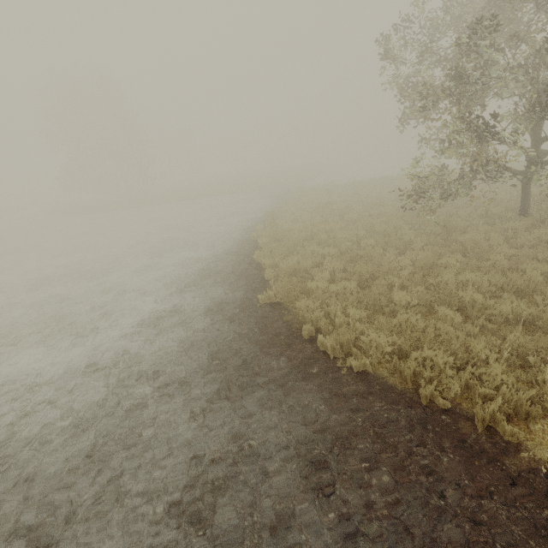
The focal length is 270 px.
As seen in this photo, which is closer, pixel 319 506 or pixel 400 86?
pixel 319 506

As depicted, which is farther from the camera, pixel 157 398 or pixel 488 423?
pixel 157 398

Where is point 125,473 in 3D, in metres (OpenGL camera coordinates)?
(-2.11, -2.84, -3.89)

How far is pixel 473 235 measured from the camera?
29.8 feet

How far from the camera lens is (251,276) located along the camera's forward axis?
30.9 feet

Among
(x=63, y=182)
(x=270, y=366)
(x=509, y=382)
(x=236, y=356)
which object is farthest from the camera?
(x=63, y=182)

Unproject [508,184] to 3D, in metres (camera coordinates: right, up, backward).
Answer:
(13.24, 5.06, -15.49)

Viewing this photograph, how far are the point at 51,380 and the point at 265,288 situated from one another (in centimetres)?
556

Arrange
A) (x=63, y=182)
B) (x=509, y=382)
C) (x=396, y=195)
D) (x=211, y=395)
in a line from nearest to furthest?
1. (x=509, y=382)
2. (x=211, y=395)
3. (x=396, y=195)
4. (x=63, y=182)

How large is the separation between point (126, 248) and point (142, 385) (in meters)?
12.6

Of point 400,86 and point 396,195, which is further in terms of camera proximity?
point 396,195

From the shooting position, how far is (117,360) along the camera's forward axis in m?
6.30

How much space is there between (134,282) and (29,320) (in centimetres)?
328

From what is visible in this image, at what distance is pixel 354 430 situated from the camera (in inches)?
156

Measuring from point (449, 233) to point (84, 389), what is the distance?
1154 cm

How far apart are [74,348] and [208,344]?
3.67 m

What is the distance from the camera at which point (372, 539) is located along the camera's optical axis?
288 cm

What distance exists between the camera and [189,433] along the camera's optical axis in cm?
432

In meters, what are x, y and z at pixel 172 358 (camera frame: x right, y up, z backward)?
(-2.25, -1.87, -6.08)

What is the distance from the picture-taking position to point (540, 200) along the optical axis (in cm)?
1060

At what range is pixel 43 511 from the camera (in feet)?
11.8

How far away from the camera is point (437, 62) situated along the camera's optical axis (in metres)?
10.1
